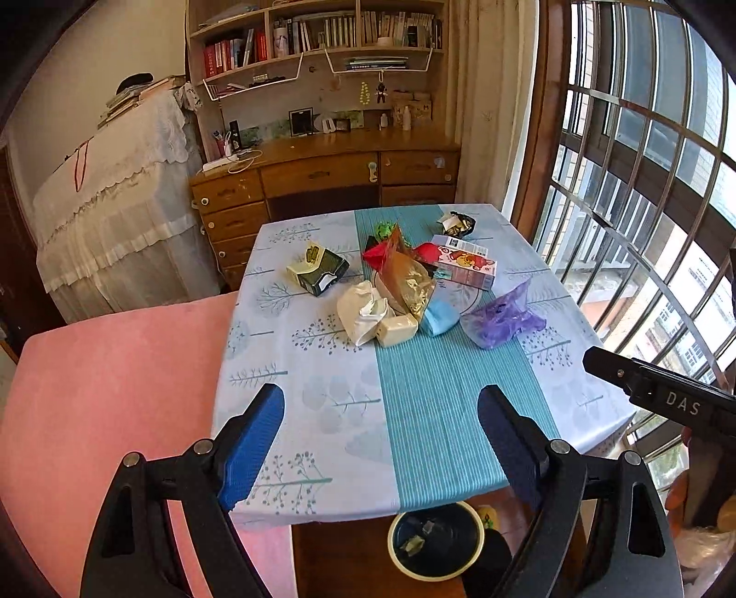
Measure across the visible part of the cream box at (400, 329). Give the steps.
True size ≈ 6.5 cm
Edges: (375, 334), (417, 327)
Size in the image = √((417 - 375)² + (334 - 327)²) = 43 px
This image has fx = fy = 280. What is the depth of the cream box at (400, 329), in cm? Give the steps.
Depth = focal length × true size / size in the image = 280 × 6.5 / 43 = 42.3 cm
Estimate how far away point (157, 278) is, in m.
1.164
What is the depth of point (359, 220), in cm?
70.4
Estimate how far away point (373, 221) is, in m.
0.695
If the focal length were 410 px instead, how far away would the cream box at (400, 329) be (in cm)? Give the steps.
Depth = focal length × true size / size in the image = 410 × 6.5 / 43 = 62.0 cm
